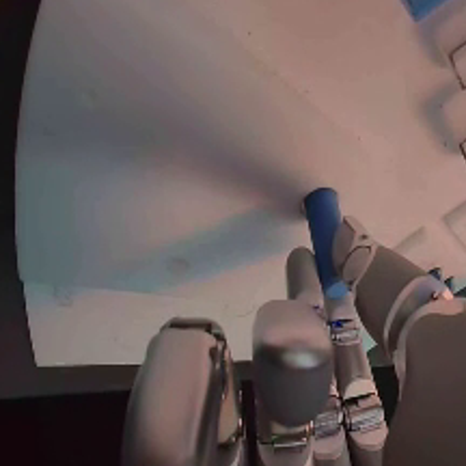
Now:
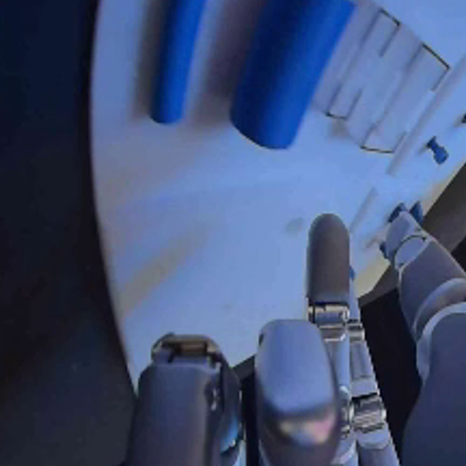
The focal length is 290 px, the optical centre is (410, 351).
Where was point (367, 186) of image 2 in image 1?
[419, 221]
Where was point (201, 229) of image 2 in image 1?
[198, 101]
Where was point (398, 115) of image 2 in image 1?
out of view
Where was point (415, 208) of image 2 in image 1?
[446, 283]
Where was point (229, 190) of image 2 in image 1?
[267, 67]
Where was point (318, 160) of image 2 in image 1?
[392, 131]
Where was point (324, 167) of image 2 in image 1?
[393, 149]
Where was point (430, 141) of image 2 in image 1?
out of view
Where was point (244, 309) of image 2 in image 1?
[209, 292]
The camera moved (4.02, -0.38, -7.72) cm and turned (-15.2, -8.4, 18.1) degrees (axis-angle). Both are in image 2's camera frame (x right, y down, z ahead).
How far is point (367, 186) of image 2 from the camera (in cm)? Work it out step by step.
In image 1: (419, 221)
Lens distortion: too large to triangulate
Depth ≈ 24.8 cm
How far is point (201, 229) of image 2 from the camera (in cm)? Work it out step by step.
In image 1: (198, 101)
Lens distortion: too large to triangulate
Depth ≈ 14.1 cm
